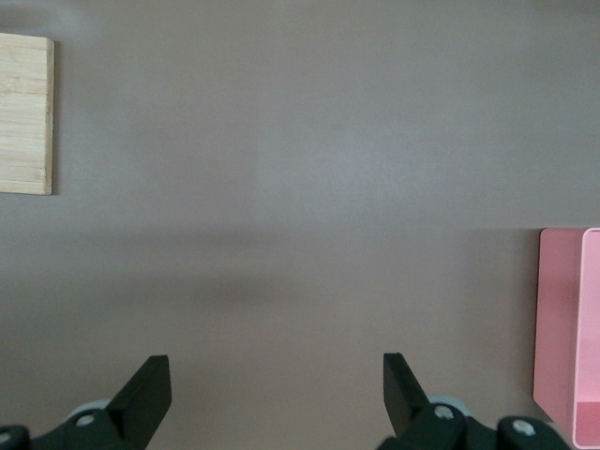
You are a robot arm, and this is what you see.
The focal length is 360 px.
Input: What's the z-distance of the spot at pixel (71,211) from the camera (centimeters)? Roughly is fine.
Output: Approximately 58 centimeters.
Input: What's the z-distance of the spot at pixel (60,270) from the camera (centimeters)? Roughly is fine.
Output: Approximately 59 centimeters.
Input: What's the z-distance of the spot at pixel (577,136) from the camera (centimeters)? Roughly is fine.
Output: Approximately 58 centimeters.
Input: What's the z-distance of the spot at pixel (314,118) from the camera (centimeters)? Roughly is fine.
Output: Approximately 57 centimeters.
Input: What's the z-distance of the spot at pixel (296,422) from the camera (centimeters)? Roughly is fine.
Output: Approximately 61 centimeters.
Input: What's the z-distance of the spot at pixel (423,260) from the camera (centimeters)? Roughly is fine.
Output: Approximately 59 centimeters.
